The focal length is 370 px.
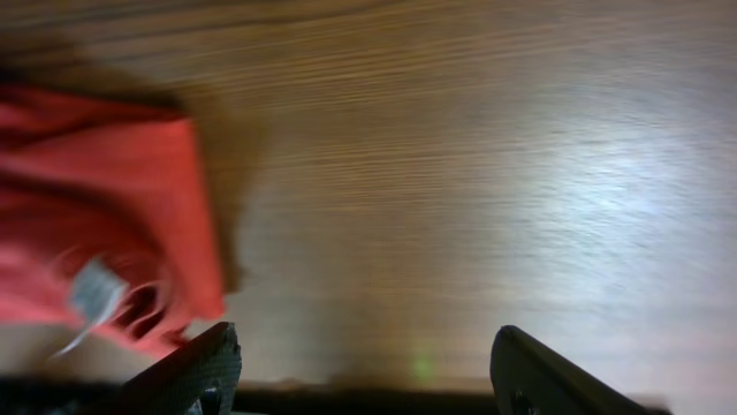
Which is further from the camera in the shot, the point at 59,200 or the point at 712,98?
the point at 59,200

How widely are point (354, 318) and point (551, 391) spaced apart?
22.6 centimetres

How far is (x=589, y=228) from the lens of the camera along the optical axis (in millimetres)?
209

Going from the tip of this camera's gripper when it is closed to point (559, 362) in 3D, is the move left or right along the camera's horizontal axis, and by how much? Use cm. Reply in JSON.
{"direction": "right", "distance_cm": 3.8}

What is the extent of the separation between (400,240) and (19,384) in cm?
51.3

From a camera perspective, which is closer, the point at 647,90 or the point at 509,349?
the point at 509,349

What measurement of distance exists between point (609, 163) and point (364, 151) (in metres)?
0.12

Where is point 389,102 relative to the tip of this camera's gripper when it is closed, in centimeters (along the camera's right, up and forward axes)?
(1.2, 8.6, 8.9)

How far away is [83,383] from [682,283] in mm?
562

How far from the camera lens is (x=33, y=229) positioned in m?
0.19

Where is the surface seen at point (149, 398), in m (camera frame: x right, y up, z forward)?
(-0.034, -0.030, 0.058)

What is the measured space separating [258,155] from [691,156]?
0.22m

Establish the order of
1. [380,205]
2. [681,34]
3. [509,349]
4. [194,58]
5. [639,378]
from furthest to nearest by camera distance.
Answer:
[639,378]
[380,205]
[194,58]
[681,34]
[509,349]

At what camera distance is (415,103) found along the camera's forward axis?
0.599 ft

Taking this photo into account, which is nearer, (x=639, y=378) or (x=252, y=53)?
(x=252, y=53)

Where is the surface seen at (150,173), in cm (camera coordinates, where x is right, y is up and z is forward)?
(-11.9, 1.8, 20.5)

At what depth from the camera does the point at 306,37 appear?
0.17 meters

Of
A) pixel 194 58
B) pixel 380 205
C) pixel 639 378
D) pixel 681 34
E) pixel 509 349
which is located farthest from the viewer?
pixel 639 378

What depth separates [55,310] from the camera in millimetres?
215

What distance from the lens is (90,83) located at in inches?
7.94

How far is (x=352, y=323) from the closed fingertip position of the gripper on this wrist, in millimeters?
199

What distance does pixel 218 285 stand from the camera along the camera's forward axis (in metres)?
0.26

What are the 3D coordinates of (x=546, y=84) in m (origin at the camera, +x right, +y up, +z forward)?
(0.083, 0.055, 0.169)

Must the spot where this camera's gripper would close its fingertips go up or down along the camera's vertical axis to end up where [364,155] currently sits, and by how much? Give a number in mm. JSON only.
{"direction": "up", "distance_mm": 62}

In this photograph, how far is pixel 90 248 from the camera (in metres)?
0.20

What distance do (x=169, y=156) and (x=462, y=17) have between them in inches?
6.42

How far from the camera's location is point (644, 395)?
28.7 cm
